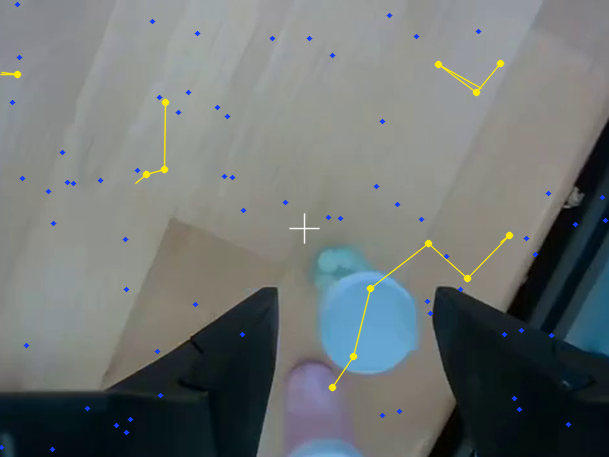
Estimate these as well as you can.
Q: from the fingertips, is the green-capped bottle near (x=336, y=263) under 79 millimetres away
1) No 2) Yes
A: 2)
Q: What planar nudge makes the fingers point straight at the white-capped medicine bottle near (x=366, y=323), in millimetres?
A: 3 millimetres to the right, 5 millimetres down.
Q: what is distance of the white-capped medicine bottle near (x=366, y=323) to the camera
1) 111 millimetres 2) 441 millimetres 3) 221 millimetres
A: 1)
